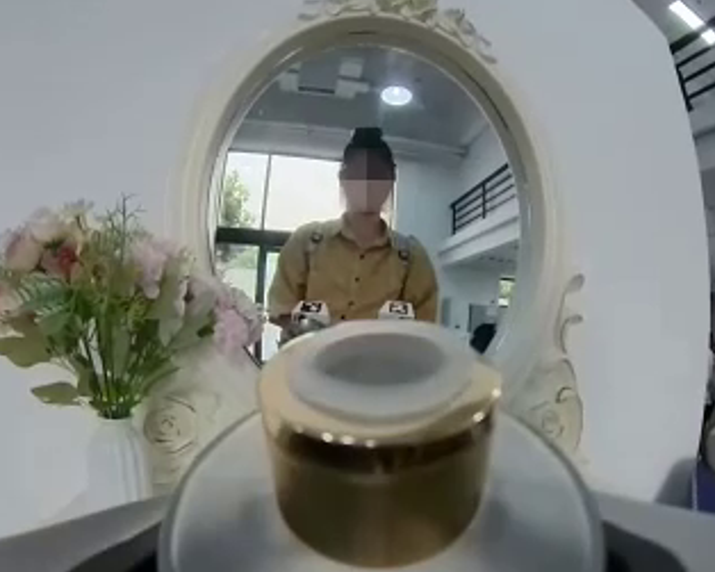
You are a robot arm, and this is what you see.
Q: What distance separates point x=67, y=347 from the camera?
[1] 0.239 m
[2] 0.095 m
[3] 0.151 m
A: [1]
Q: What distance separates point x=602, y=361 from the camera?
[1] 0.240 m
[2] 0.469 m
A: [2]
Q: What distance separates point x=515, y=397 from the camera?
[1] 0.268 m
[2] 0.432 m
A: [2]
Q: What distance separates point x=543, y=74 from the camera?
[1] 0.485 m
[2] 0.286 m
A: [1]
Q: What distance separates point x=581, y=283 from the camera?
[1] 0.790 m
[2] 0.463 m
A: [2]
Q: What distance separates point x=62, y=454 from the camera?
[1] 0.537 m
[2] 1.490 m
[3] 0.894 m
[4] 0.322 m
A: [4]
